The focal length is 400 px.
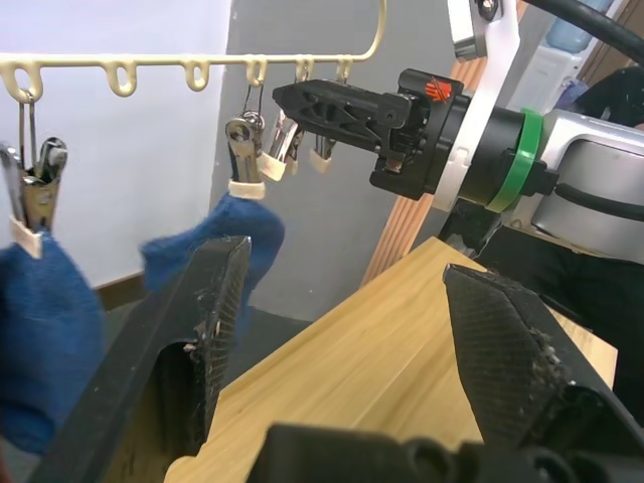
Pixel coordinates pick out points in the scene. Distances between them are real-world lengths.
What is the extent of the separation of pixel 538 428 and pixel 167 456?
62 millimetres

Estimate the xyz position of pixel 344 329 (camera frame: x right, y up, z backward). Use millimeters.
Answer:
(31, -100, -440)

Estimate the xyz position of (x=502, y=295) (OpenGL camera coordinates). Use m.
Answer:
(0.037, -0.011, -0.078)

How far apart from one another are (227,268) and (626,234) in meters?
0.19

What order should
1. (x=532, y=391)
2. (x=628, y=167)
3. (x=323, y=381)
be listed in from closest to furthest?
1. (x=532, y=391)
2. (x=628, y=167)
3. (x=323, y=381)

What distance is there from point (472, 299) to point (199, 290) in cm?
6.0

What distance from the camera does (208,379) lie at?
6.5 centimetres

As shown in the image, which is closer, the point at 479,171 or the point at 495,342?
the point at 495,342

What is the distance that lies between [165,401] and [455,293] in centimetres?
7.1

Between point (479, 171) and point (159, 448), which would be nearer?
point (159, 448)

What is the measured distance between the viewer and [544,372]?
63 mm

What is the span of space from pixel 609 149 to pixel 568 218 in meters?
0.04

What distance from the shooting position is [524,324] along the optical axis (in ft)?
0.23

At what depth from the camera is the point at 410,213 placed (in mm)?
576

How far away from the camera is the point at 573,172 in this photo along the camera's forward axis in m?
0.18

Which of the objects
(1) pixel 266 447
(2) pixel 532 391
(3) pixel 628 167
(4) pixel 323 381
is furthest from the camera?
(4) pixel 323 381

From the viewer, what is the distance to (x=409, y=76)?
0.621 ft

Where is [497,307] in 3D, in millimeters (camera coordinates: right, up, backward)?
(36, -14, -78)

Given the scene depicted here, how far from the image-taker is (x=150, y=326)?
0.06m

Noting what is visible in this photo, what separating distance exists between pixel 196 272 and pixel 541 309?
0.07 meters

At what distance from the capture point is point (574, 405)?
0.06m

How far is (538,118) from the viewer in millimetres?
187

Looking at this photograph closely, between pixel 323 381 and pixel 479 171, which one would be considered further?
pixel 323 381
